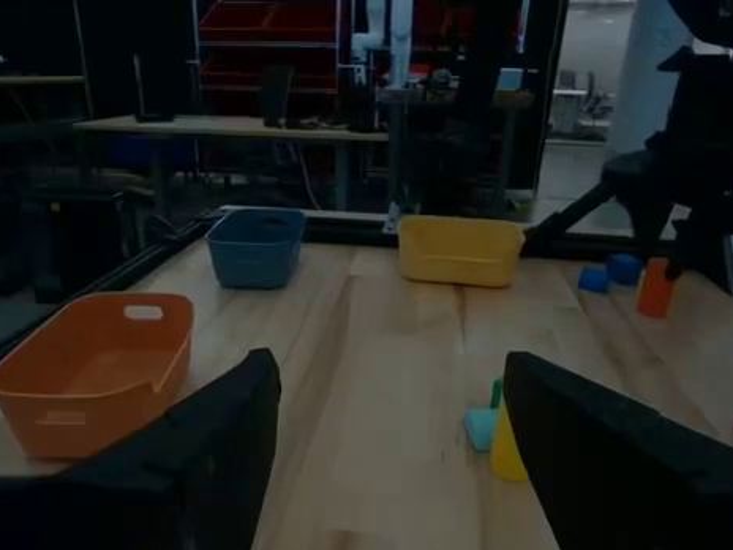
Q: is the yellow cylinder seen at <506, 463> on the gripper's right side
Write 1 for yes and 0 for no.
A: 1
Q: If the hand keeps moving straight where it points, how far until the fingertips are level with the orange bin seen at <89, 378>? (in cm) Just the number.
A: 26.7
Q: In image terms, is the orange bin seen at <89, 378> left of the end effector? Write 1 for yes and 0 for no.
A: 1
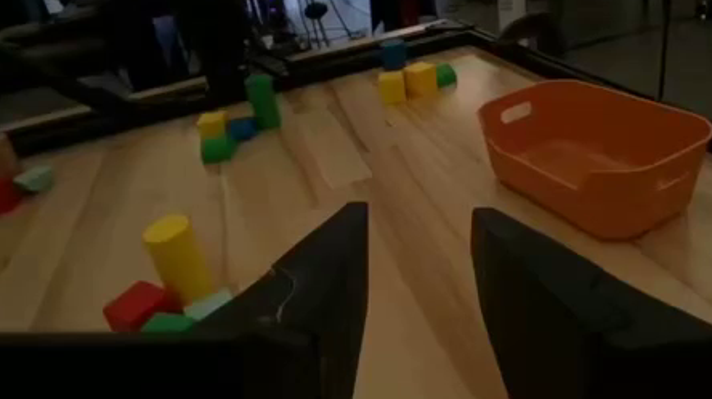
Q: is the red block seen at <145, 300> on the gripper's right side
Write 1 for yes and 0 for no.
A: 0
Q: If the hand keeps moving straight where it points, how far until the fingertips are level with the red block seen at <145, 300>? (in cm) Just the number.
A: 16.7
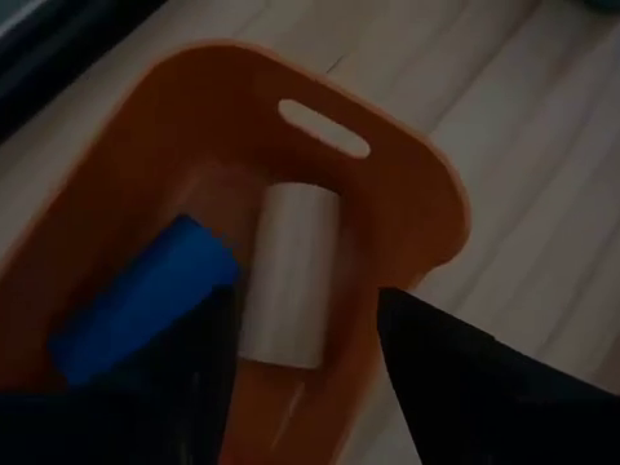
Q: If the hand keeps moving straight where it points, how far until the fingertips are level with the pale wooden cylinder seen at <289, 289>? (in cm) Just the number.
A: 1.9
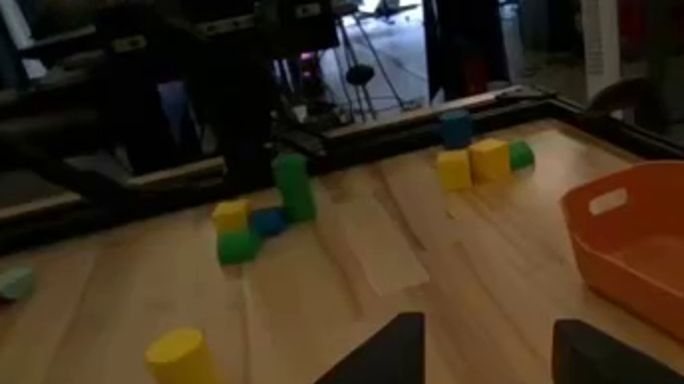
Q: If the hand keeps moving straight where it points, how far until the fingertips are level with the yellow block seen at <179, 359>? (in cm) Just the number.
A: 18.5
